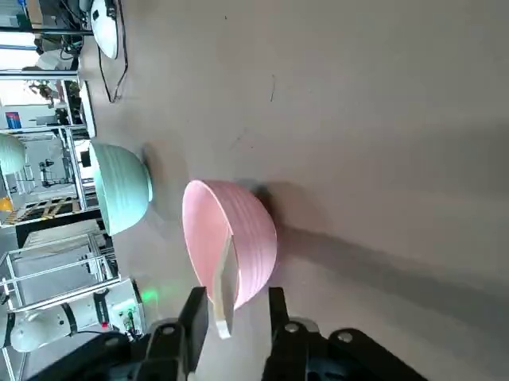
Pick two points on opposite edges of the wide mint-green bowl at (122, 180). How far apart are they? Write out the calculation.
True size ≈ 16.3 cm
Edge pixels: (115, 146), (131, 226)
Apparent size = √((131 - 115)² + (226 - 146)²) = 82 px
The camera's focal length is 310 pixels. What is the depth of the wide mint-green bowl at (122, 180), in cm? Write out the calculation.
Depth = focal length × true size / apparent size = 310 × 16.3 / 82 = 61.6 cm
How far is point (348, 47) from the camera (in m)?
0.178
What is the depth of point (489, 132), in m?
0.127
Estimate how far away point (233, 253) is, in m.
0.198
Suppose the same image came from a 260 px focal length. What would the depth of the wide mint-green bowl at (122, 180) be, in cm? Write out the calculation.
Depth = focal length × true size / apparent size = 260 × 16.3 / 82 = 51.7 cm
